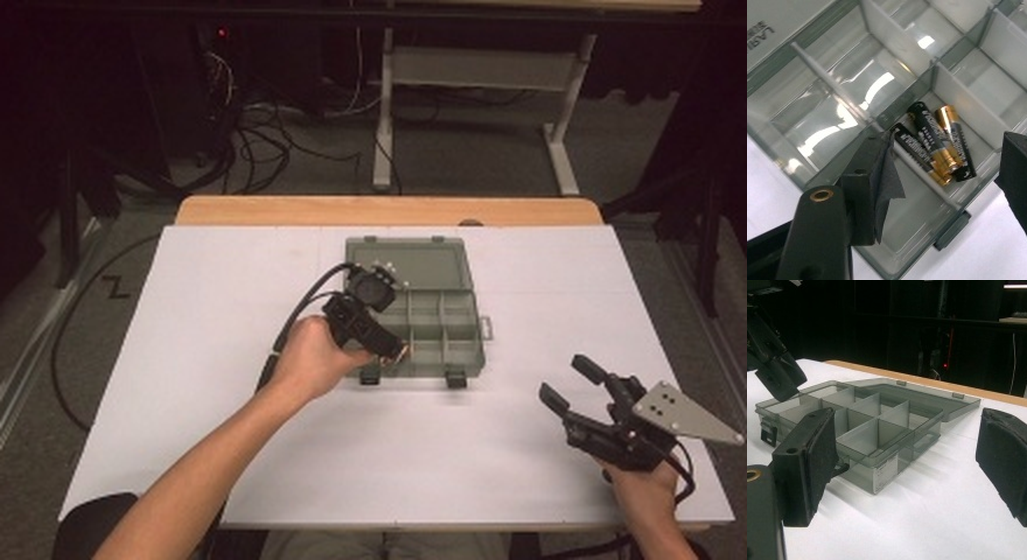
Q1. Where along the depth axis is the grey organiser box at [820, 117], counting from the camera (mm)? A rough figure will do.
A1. roughly 180 mm

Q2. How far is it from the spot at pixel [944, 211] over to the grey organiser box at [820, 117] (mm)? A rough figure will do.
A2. roughly 105 mm

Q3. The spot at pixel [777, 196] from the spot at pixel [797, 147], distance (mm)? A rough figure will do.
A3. roughly 34 mm

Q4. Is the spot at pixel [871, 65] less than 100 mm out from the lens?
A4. no

